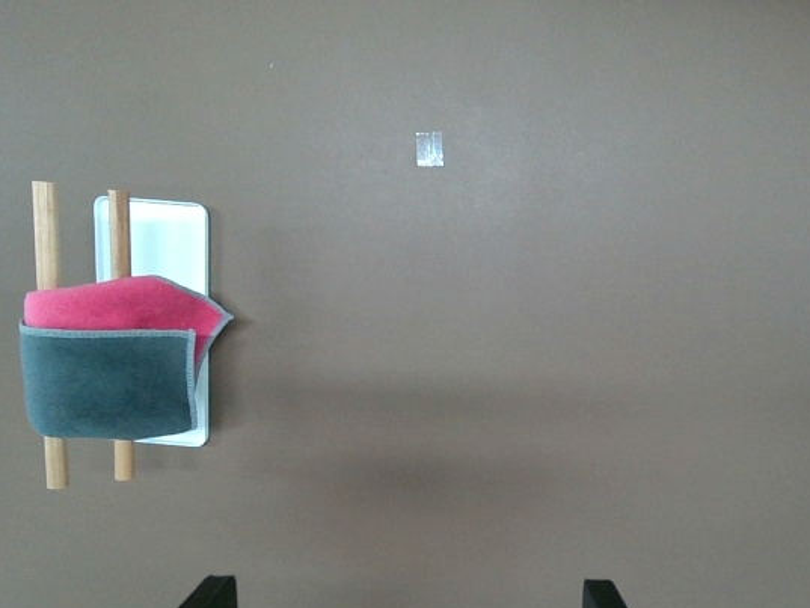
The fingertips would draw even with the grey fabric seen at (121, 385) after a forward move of 30.6 cm.
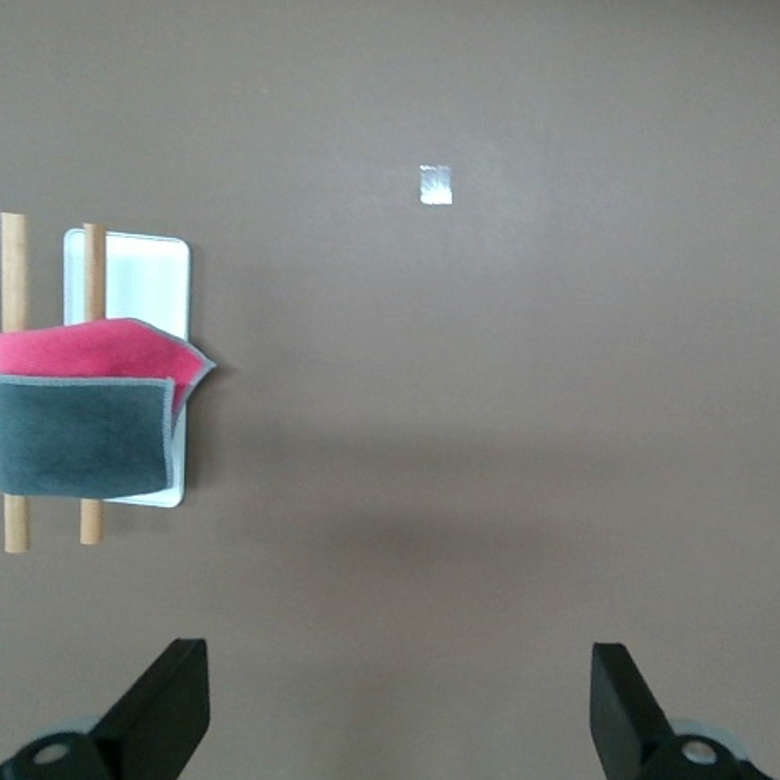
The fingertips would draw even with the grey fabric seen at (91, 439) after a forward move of 30.7 cm.
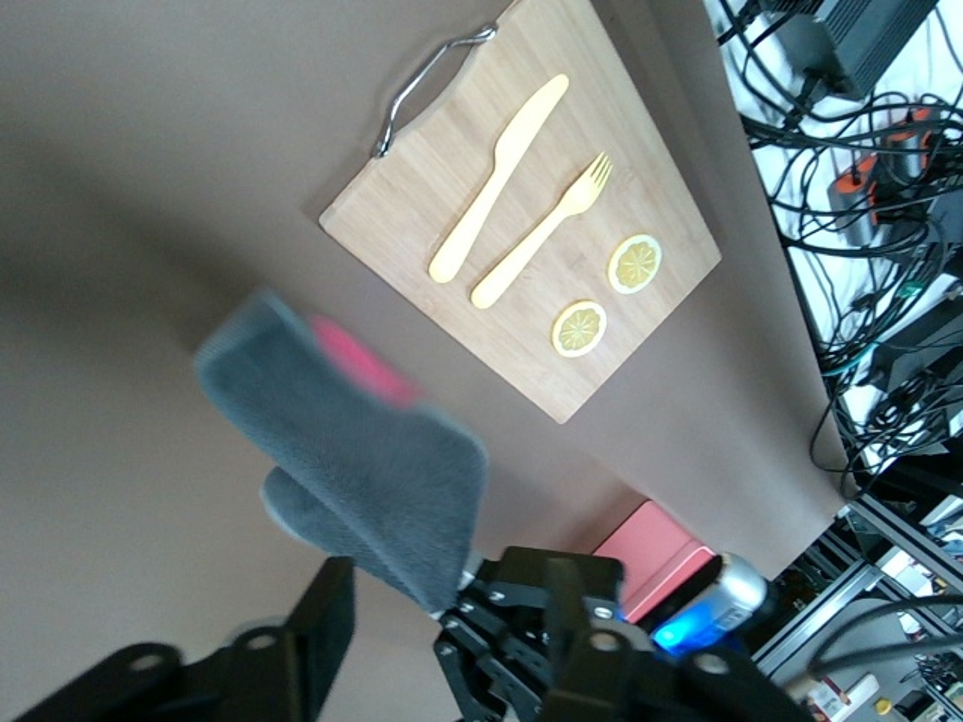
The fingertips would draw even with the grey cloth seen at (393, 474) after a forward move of 17.8 cm.
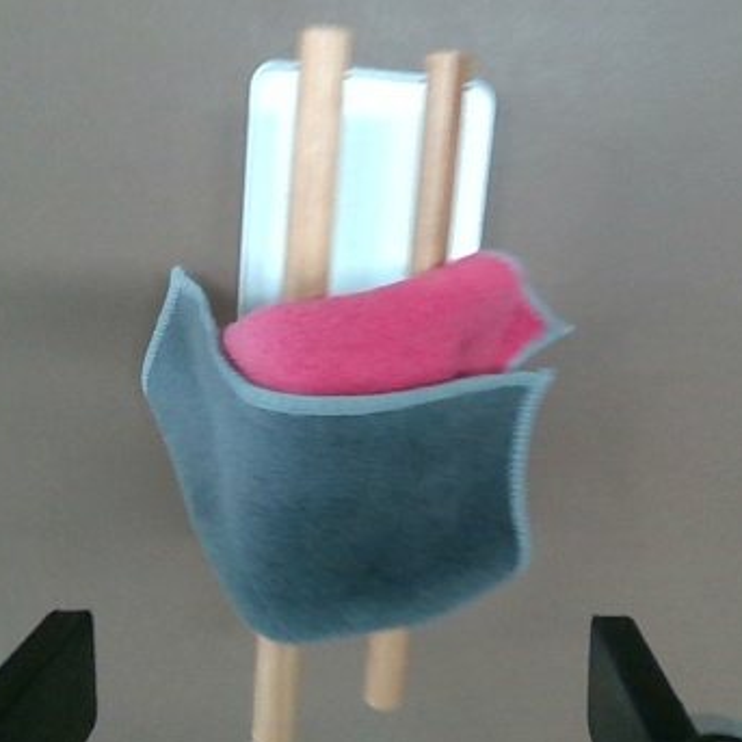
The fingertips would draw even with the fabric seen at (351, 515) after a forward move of 10.6 cm.
